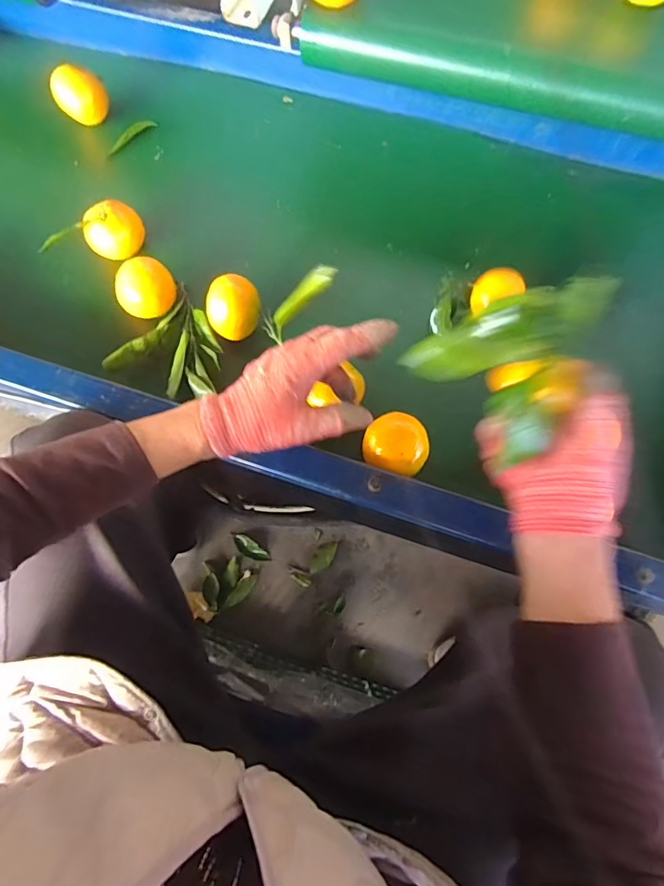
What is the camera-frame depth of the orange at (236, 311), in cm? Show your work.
Edge pixels: (232, 273), (232, 342)
True span across the line of sight ~ 7.4 cm
Span in pixels = 342 - 273 = 69 px
Focal length ~ 470 px
Distance from the camera = focal length * true span / span in pixels = 470 * 7.4 / 69 = 50.4 cm
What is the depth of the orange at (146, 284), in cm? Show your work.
Edge pixels: (145, 256), (145, 320)
True span across the line of sight ~ 7.0 cm
Span in pixels = 320 - 256 = 64 px
Distance from the camera = focal length * true span / span in pixels = 470 * 7.0 / 64 = 51.4 cm
